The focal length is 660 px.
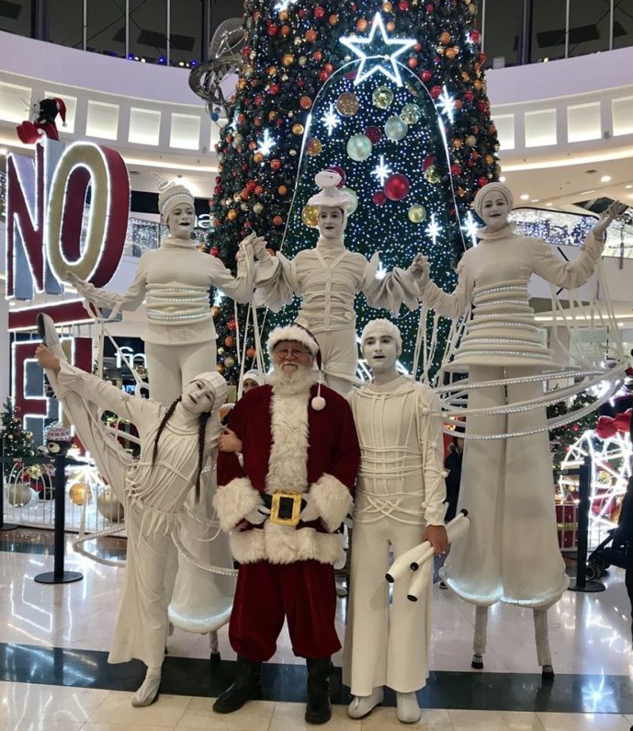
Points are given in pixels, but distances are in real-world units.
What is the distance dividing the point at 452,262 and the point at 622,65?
11.2m

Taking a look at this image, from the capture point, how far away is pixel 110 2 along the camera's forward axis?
1662 centimetres

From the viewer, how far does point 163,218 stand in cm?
386

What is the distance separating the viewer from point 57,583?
4.88 metres

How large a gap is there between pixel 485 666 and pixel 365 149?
399 cm

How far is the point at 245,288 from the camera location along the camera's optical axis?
3.76 meters

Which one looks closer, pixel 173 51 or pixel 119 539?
pixel 119 539

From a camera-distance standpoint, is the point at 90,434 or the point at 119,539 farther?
the point at 119,539

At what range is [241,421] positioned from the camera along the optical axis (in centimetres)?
309

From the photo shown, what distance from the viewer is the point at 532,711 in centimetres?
307

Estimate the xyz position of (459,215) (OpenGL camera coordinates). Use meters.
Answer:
(1.20, 1.25, -5.54)

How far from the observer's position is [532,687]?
331 cm

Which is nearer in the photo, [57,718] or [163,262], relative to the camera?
[57,718]

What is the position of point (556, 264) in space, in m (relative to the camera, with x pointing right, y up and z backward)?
(1.26, 0.53, -3.47)

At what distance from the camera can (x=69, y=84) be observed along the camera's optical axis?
14.7 meters

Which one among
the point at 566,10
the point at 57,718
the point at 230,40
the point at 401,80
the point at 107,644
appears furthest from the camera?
the point at 566,10

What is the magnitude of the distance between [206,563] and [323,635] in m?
0.79

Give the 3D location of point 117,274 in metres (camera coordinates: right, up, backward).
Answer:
(-4.49, 2.05, -14.88)

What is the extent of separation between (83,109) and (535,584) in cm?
1487

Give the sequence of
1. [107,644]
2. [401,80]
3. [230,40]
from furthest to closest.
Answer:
[230,40], [401,80], [107,644]

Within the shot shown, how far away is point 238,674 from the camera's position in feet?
10.1

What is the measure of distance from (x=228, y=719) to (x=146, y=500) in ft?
3.41

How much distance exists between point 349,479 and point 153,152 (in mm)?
14633
